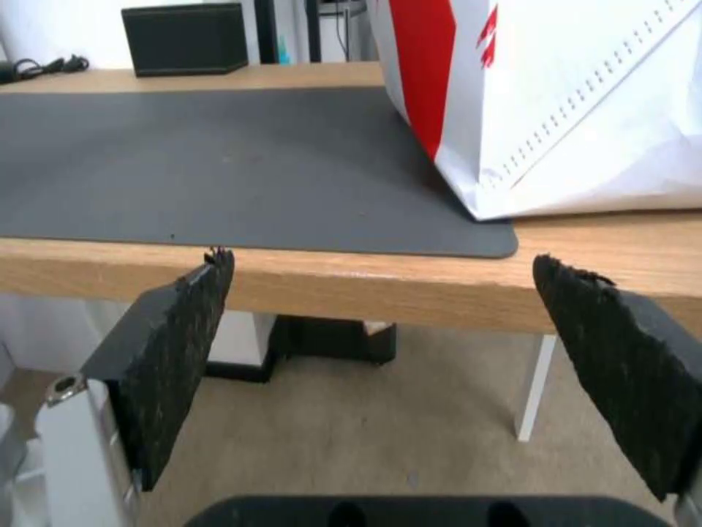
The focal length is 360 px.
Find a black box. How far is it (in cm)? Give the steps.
Pixel: (174, 39)
Edge pixels: (129, 43), (245, 37)
Span in pixels = √((245 - 129)² + (43 - 37)²) = 116 px
Actual span ≈ 23.2 cm
Distance = focal length · actual span / span in pixels = 360 · 23.2 / 116 = 72.0 cm
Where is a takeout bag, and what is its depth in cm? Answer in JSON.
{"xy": [549, 107], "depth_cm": 19.6}
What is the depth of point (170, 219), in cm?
25.4
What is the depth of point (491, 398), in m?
1.133
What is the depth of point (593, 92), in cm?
19.1
